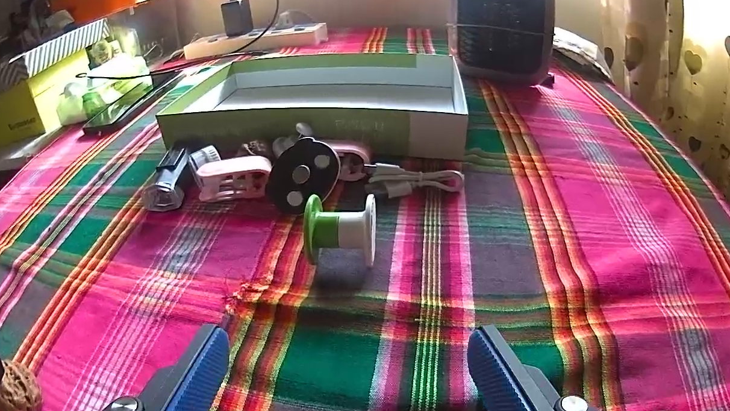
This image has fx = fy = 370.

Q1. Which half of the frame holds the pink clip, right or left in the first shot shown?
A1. left

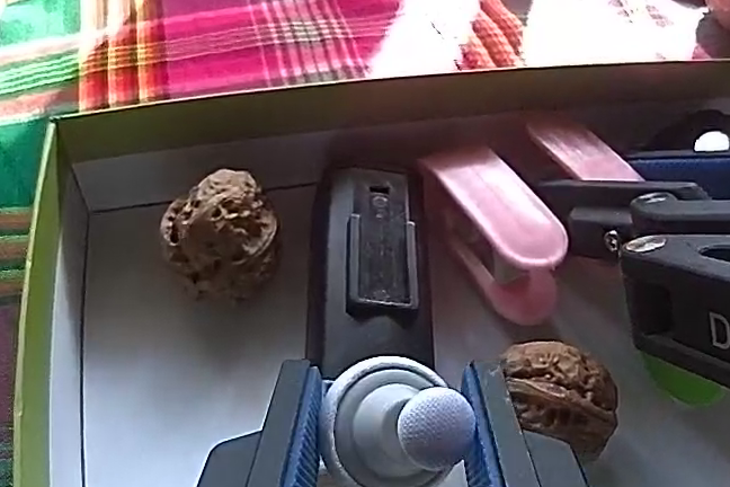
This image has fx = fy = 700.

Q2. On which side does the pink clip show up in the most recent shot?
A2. right

